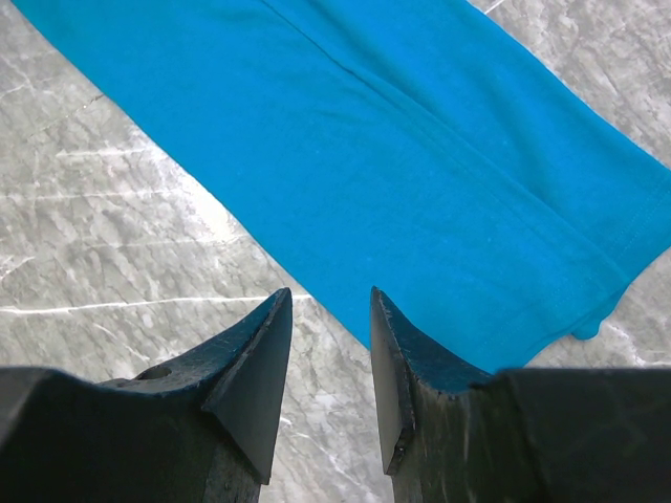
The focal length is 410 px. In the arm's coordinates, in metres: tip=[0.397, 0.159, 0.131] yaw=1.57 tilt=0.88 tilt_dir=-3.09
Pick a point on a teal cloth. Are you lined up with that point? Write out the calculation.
Teal cloth: pixel (396, 151)
Going straight down, the gripper lands at: (350, 278)
Gap right in the image ≈ 0.029 m
Gap up in the image ≈ 0.079 m
Image right, in the arm's axes = (cos(yaw), sin(yaw)) = (cos(1.57), sin(1.57)) = (0.001, 1.000)
Image up, in the arm's axes = (-sin(yaw), cos(yaw)) = (-1.000, 0.001)
Move = gap right * image right + gap up * image up = 0.029 * (0.001, 1.000) + 0.079 * (-1.000, 0.001) = (-0.079, 0.029) m
Target = tip + move = (0.397, 0.159) + (-0.079, 0.029) = (0.318, 0.188) m
Distance to move = sqrt((-0.079)^2 + 0.029^2) = 0.084 m
Lined up (within 0.02 m)? 0.084 >= 0.02, so no
